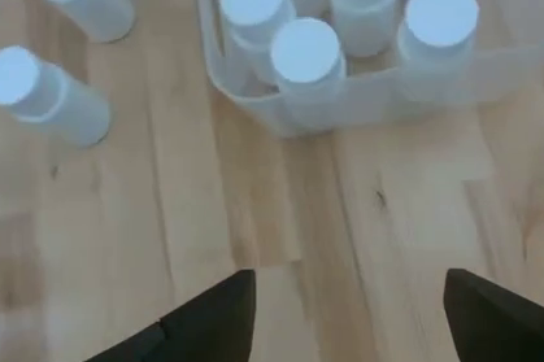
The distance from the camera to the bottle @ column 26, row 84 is 9.2 inches.
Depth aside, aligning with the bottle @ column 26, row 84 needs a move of 6.7 inches to the left and 1.6 inches up.
